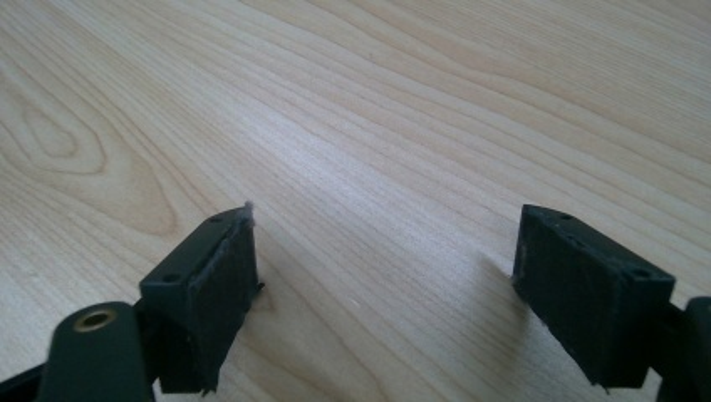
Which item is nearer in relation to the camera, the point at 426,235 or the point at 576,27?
the point at 426,235

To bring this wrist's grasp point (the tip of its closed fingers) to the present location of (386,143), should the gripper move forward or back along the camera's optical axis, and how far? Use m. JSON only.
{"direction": "forward", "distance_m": 0.027}

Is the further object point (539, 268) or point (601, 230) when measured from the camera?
point (601, 230)

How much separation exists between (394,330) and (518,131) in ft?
0.304

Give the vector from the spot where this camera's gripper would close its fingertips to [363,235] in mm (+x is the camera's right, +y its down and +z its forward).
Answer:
(-6, 3, 9)

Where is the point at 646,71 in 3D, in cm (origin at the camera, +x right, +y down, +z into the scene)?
(13.2, -5.9, 16.3)

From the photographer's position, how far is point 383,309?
11.0 centimetres

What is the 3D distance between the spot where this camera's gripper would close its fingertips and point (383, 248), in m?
0.010

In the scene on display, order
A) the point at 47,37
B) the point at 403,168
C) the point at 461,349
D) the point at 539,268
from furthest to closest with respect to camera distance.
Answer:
1. the point at 47,37
2. the point at 403,168
3. the point at 461,349
4. the point at 539,268

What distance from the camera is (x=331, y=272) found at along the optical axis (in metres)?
0.115

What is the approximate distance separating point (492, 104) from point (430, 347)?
0.100 m

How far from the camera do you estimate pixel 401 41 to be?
167 millimetres

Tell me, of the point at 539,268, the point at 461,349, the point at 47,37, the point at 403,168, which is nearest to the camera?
the point at 539,268

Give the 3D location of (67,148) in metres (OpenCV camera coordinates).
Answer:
(-0.106, -0.020, 0.134)

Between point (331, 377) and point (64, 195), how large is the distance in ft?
0.360

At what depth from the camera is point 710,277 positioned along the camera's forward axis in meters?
0.118

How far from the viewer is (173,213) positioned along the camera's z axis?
0.123 metres

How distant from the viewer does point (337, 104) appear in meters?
0.148

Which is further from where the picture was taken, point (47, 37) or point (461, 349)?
point (47, 37)

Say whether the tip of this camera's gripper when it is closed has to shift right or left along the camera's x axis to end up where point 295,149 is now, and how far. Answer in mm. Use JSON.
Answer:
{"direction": "left", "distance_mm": 31}

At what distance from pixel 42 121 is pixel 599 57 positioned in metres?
0.237

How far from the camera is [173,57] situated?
0.516ft

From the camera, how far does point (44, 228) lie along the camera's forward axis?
0.119 meters

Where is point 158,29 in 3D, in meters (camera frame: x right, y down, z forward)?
(-0.090, -0.080, 0.166)

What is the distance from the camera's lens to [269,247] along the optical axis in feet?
0.389

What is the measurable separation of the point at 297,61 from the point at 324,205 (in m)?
0.072

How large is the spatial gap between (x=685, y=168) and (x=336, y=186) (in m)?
0.133
